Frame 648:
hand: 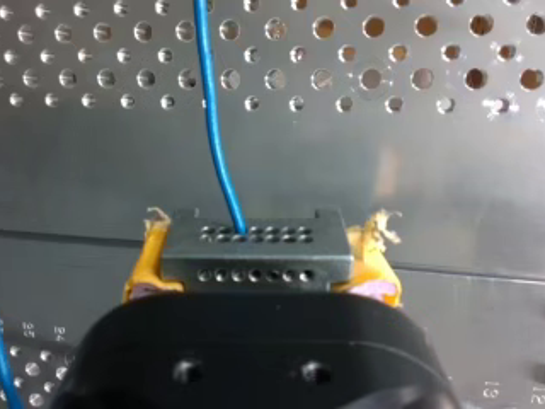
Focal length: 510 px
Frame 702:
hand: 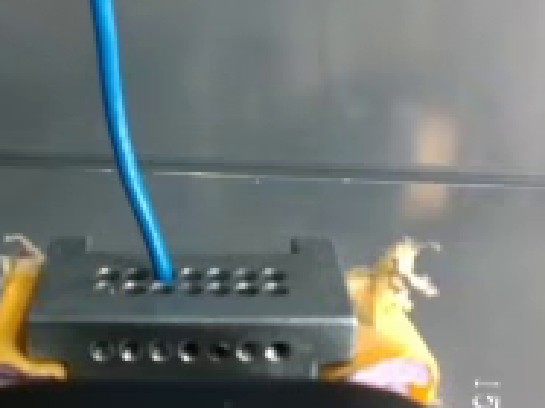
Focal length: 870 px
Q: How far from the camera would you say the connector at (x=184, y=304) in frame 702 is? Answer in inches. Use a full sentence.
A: The distance from the camera to the connector at (x=184, y=304) in frame 702 comes out to 4.6 inches.
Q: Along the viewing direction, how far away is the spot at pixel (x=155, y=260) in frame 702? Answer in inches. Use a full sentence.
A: In camera coordinates, the spot at pixel (x=155, y=260) in frame 702 has a depth of 4.9 inches.
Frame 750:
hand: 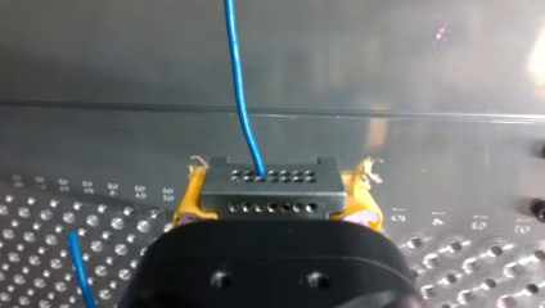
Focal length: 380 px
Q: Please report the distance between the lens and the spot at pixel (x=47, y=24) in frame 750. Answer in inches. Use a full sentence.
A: The spot at pixel (x=47, y=24) in frame 750 sits 9.2 inches from the camera.
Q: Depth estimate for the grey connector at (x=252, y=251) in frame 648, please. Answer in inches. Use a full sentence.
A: Measured from the camera, the grey connector at (x=252, y=251) in frame 648 is 4.6 inches away.
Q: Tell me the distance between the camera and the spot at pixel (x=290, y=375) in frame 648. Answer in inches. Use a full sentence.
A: The spot at pixel (x=290, y=375) in frame 648 is at a depth of 2.8 inches.
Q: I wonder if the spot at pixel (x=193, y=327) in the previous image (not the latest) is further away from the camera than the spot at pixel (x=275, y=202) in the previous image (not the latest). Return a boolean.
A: false
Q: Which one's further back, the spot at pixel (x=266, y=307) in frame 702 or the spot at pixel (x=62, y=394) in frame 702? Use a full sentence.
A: Measured from the camera, the farther of the spot at pixel (x=266, y=307) in frame 702 and the spot at pixel (x=62, y=394) in frame 702 is the spot at pixel (x=266, y=307) in frame 702.
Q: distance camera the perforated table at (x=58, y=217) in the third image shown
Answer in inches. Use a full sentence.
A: The distance between the lens and the perforated table at (x=58, y=217) in the third image shown is 10.9 inches.
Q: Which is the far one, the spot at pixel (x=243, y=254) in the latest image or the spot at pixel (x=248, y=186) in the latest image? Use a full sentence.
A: Between the spot at pixel (x=248, y=186) in the latest image and the spot at pixel (x=243, y=254) in the latest image, the one that lies farther from the camera is the spot at pixel (x=248, y=186) in the latest image.
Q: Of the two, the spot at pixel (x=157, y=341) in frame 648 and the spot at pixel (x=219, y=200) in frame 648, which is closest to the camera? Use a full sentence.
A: Between the spot at pixel (x=157, y=341) in frame 648 and the spot at pixel (x=219, y=200) in frame 648, the lens is nearest to the spot at pixel (x=157, y=341) in frame 648.
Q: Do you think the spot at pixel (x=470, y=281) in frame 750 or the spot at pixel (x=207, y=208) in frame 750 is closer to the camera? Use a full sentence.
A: Comparing the spot at pixel (x=470, y=281) in frame 750 and the spot at pixel (x=207, y=208) in frame 750, the smaller distance from the camera belongs to the spot at pixel (x=207, y=208) in frame 750.
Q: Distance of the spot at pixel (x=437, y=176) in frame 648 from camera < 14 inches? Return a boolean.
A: true
